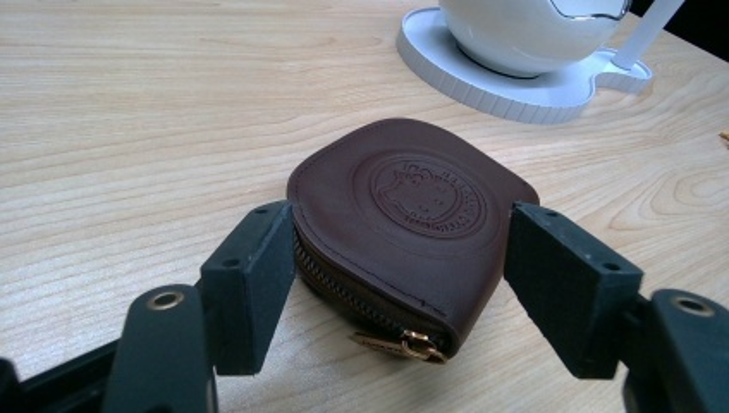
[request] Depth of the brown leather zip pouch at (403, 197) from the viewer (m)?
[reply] 0.147 meters
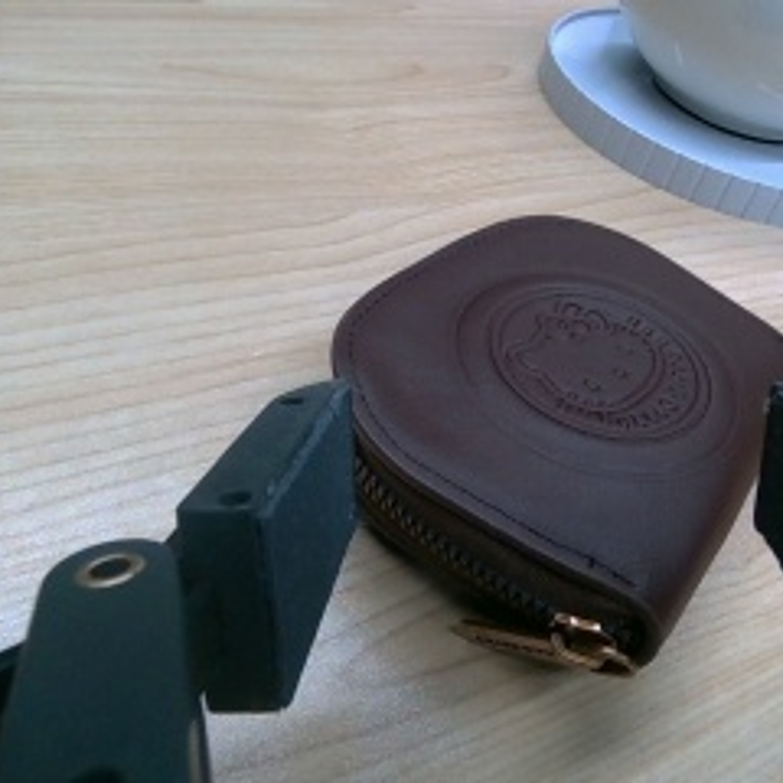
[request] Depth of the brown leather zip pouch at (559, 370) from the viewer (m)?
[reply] 0.146 meters
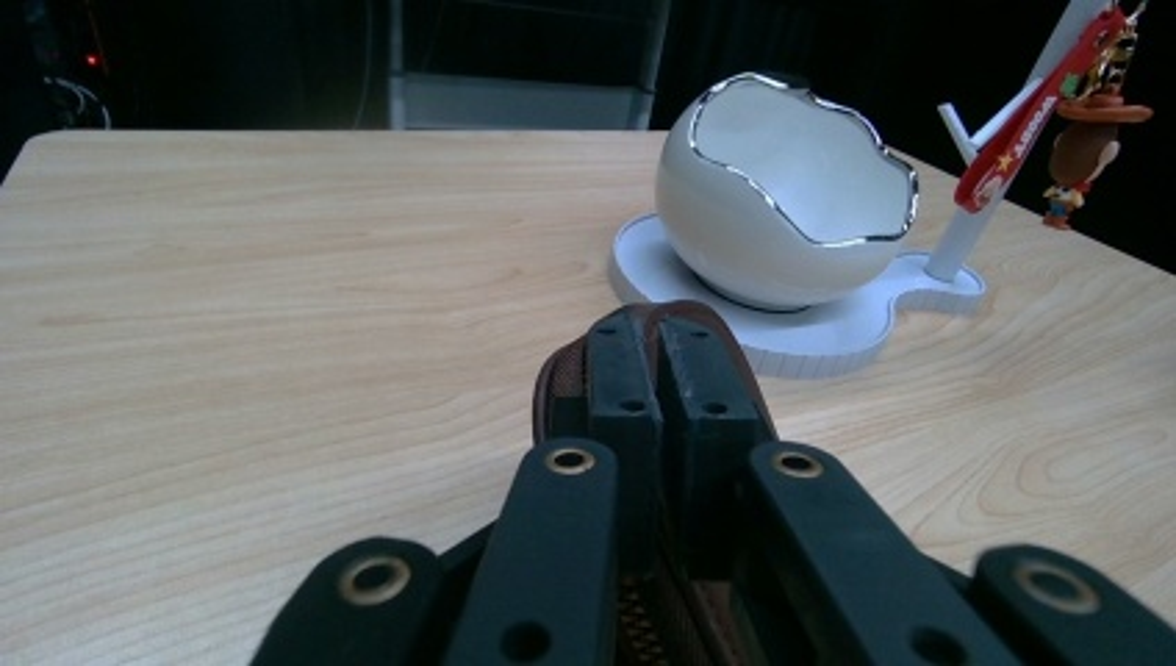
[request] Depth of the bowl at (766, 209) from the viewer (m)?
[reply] 0.269 meters
